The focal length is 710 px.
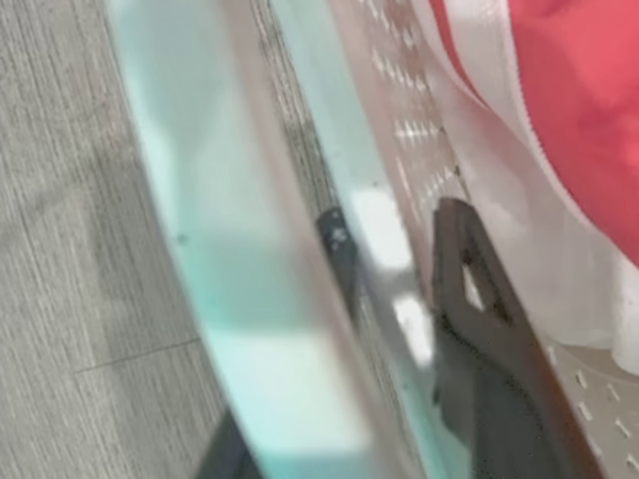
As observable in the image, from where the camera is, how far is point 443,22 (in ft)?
0.456

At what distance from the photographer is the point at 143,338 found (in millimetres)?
254

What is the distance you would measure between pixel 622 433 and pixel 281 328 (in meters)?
0.142

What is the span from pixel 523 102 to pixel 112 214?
15.5cm

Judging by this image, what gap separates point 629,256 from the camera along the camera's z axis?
0.147 meters

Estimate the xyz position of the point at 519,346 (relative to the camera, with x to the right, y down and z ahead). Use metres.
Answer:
(0.021, 0.011, 0.076)

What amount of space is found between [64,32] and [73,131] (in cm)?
3.2

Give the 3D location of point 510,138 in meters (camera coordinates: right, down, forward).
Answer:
(0.041, -0.022, 0.150)

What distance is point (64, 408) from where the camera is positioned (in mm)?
263

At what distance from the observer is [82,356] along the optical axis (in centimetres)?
25.8

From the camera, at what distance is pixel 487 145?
154 millimetres

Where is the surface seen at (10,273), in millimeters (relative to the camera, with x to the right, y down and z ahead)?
(-101, 10, 256)

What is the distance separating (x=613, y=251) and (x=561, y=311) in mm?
23

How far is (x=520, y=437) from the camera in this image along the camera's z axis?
0.220ft

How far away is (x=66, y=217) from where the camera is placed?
0.818ft

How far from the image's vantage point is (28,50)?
24.0 cm
